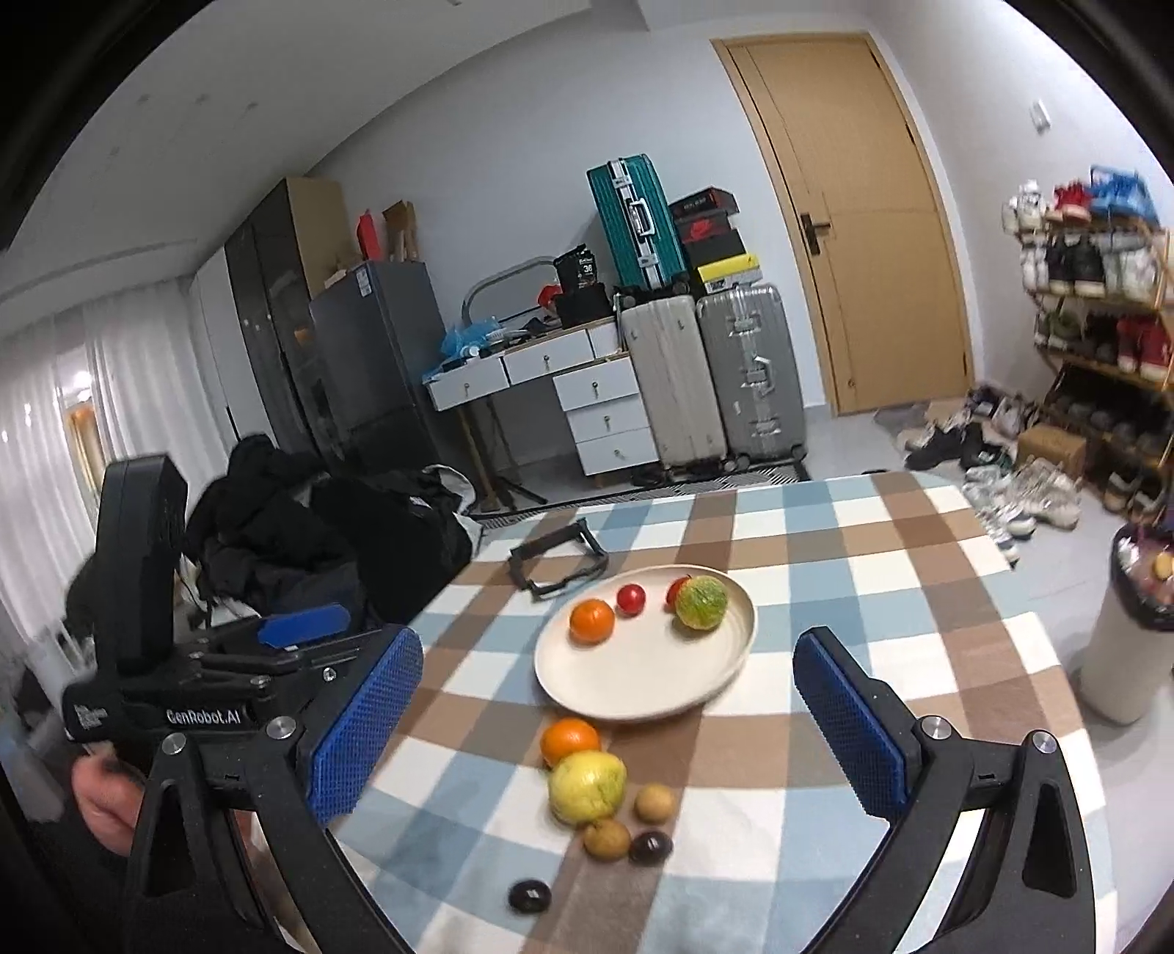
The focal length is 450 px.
Q: How wide does the green-yellow fruit @ x=703, y=601 measure? No need to be exact. Reply in plain English.
A: The estimated width of the green-yellow fruit @ x=703, y=601 is 0.05 meters.
Q: The green-yellow fruit @ x=703, y=601 and the smaller orange @ x=569, y=737: which is further from the camera? Reply in plain English.
A: Ranking the green-yellow fruit @ x=703, y=601 and the smaller orange @ x=569, y=737 by depth, the farther comes out as the green-yellow fruit.
Q: I'm wondering how far the smaller orange @ x=569, y=737 is from the white plate @ x=654, y=671. No need to be exact. Reply in plain English.
A: The straight-line distance between the white plate @ x=654, y=671 and the smaller orange @ x=569, y=737 is 0.12 meters.
